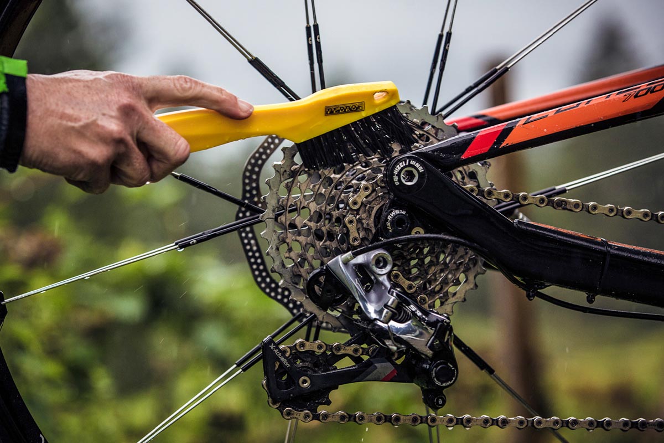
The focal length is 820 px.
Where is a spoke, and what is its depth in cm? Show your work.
Position in the image: (153, 252)
Endpoints: (0, 302), (292, 206)
Size in pixels = sqrt((292 - 0)^2 + (302 - 206)^2) = 307 px
Real size: about 24.8 cm
Distance from the camera = focal length * real size / size in pixels = 820 * 24.8 / 307 = 66.2 cm
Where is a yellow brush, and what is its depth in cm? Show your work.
Position in the image: (309, 123)
Endpoints: (164, 122), (405, 122)
Size in pixels = 405 - 164 = 241 px
Real size: about 17.2 cm
Distance from the camera = focal length * real size / size in pixels = 820 * 17.2 / 241 = 58.5 cm
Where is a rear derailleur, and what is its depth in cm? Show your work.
Position in the image: (369, 345)
Endpoints: (263, 366), (448, 318)
Size in pixels = sqrt((448 - 263)^2 + (366 - 318)^2) = 191 px
Real size: about 13.2 cm
Distance from the camera = focal length * real size / size in pixels = 820 * 13.2 / 191 = 56.7 cm
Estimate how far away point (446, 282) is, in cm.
61.6
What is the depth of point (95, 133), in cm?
49.9
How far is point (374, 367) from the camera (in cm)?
56.8
